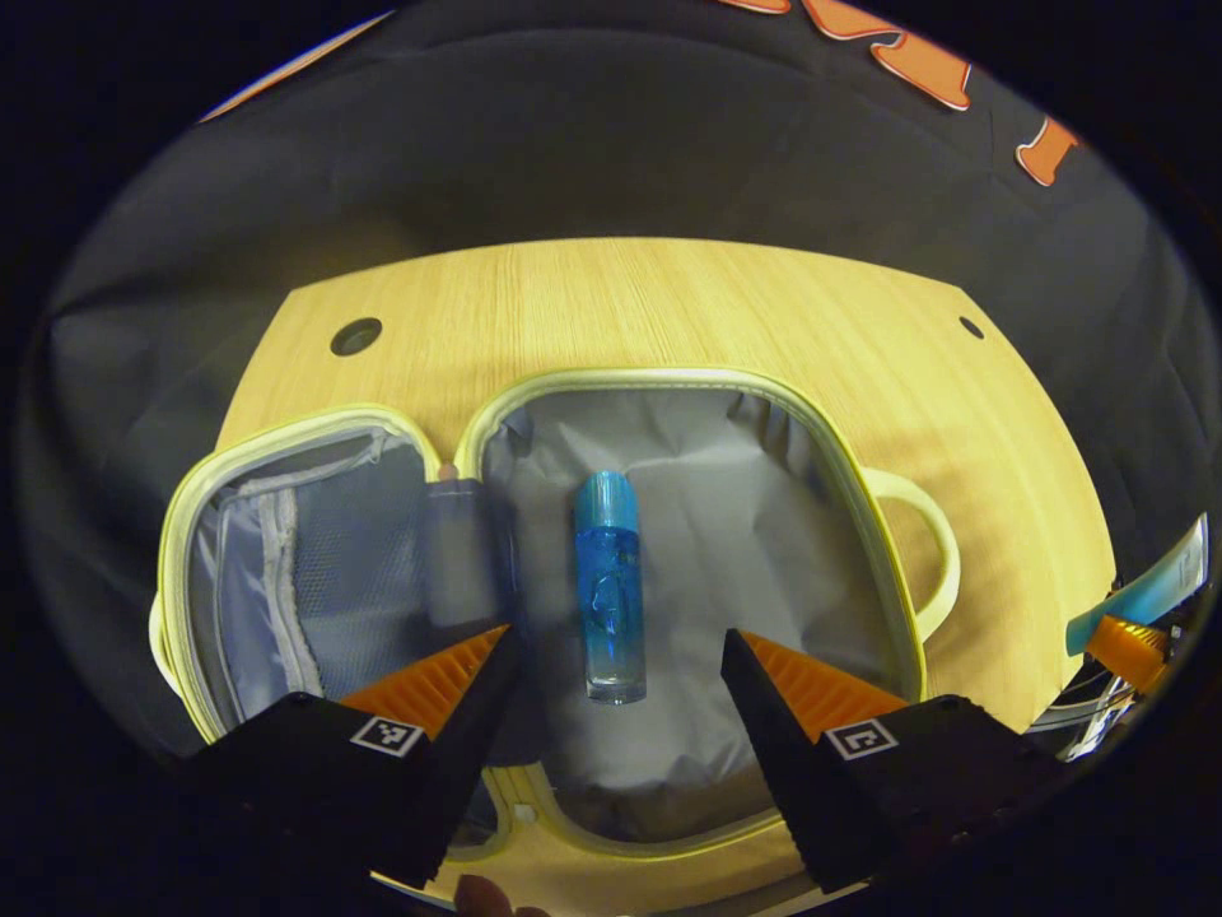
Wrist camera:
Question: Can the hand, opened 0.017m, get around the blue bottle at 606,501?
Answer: No.

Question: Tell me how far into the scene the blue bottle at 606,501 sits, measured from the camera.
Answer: Around 243mm.

